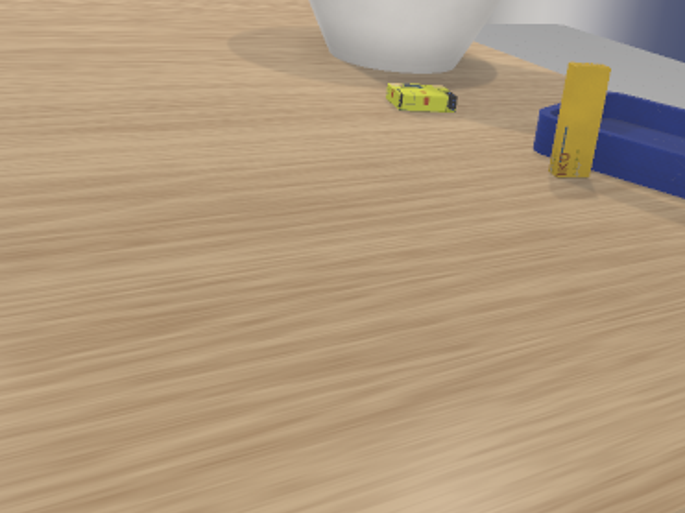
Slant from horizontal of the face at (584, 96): 90°
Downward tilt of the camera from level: 24°
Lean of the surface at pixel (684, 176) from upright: 0°
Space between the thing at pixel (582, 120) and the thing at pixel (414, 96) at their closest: 153mm
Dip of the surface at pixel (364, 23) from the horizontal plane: 64°
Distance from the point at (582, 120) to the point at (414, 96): 181mm
